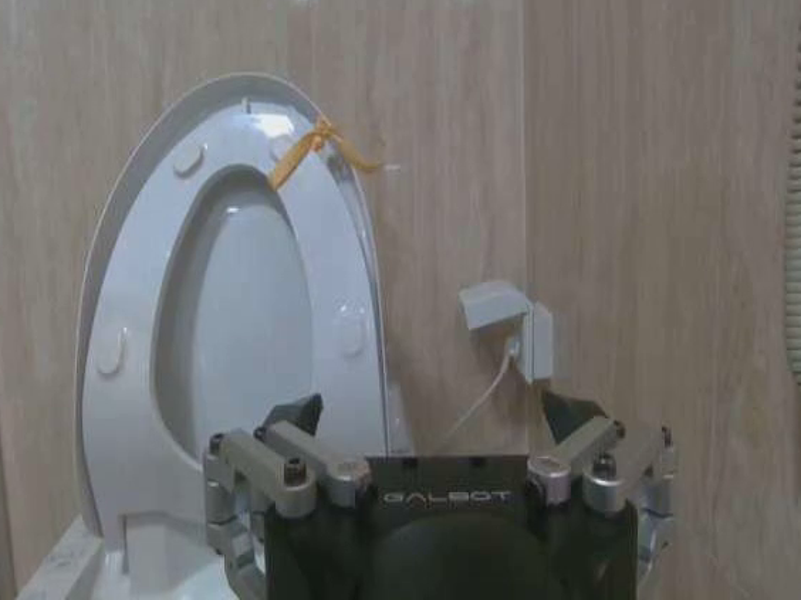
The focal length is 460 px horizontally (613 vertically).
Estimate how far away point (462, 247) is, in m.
0.942
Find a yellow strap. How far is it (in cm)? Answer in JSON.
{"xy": [324, 132], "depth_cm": 60.5}
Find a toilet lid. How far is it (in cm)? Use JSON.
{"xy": [230, 302], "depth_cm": 62.6}
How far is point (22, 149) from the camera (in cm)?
87.3
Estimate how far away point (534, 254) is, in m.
0.891
